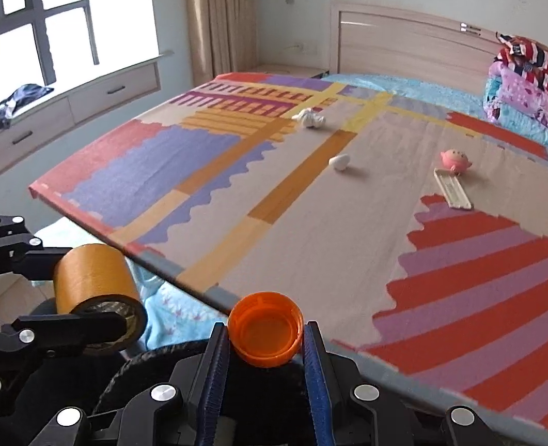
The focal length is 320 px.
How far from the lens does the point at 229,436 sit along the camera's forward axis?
12.59 inches

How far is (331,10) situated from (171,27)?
3.332 feet

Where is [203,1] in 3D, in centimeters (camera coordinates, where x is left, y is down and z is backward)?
(39.2, -129.0, -147.3)

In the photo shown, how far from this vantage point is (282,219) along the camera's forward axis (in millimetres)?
252

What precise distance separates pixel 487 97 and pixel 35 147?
7.587 ft

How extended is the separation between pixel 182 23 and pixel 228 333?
1.98m

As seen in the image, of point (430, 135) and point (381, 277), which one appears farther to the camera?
point (430, 135)

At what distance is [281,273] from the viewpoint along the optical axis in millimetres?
208

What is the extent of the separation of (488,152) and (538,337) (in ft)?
0.92

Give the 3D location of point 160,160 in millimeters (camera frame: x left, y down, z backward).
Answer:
(131, -75, -350)

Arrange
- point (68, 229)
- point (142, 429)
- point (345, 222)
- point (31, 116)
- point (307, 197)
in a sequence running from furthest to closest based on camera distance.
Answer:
point (31, 116) > point (68, 229) > point (307, 197) > point (345, 222) > point (142, 429)

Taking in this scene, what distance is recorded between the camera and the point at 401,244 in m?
0.22

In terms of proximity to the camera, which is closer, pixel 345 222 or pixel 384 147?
pixel 345 222

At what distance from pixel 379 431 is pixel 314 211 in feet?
0.68

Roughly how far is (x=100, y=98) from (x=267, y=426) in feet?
5.32

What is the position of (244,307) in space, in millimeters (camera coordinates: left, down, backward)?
(12, 34, -127)

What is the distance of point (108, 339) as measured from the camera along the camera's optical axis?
0.12 meters

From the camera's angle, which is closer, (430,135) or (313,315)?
(313,315)

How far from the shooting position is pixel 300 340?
0.377ft

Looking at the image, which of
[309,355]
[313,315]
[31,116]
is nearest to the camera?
[309,355]

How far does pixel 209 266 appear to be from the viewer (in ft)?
0.71

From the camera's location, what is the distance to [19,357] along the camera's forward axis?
85 millimetres

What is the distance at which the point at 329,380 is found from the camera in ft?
0.26
